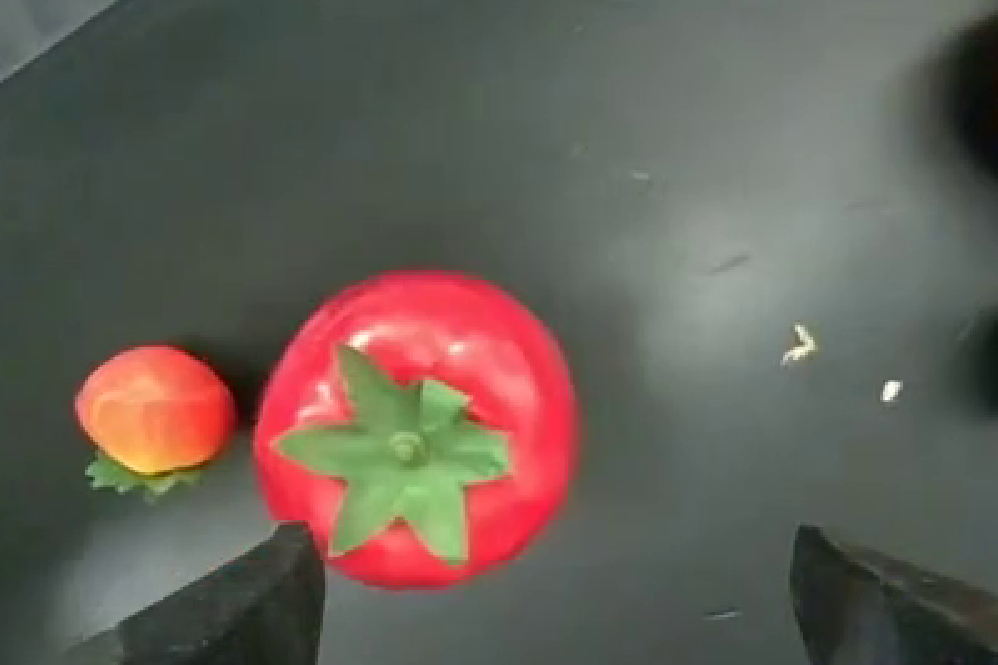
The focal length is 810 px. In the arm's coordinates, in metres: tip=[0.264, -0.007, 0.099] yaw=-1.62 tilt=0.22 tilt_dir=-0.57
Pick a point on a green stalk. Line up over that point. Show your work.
Green stalk: at (411, 428)
Going straight down, the gripper lands at: (514, 478)
Offset right in the image ≈ -0.020 m
Offset up in the image ≈ 0.010 m
Image right, in the arm's axes = (cos(yaw), sin(yaw)) = (cos(-1.62), sin(-1.62)) = (-0.049, -0.999)
Image up, in the arm's axes = (-sin(yaw), cos(yaw)) = (0.999, -0.049)
Move = offset right × image right + offset up × image up = -0.020 × (-0.049, -0.999) + 0.010 × (0.999, -0.049) = (0.011, 0.019) m
Goal = tip + move = (0.264, -0.007) + (0.011, 0.019) = (0.275, 0.012) m
Distance to move = √(0.011² + 0.019²) = 0.022 m
Lined up before the move (within 0.02 m)? 0.022 ≥ 0.02, so no
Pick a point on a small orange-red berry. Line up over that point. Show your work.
Small orange-red berry: at (153, 411)
Going straight down, the gripper lands at: (514, 478)
Offset right in the image ≈ -0.076 m
Offset up in the image ≈ 0.009 m
Image right, in the arm's axes = (cos(yaw), sin(yaw)) = (cos(-1.62), sin(-1.62)) = (-0.049, -0.999)
Image up, in the arm's axes = (-sin(yaw), cos(yaw)) = (0.999, -0.049)
Move = offset right × image right + offset up × image up = -0.076 × (-0.049, -0.999) + 0.009 × (0.999, -0.049) = (0.013, 0.075) m
Goal = tip + move = (0.264, -0.007) + (0.013, 0.075) = (0.277, 0.068) m
Distance to move = √(0.013² + 0.075²) = 0.076 m
Lined up before the move (within 0.02 m)? 0.076 ≥ 0.02, so no
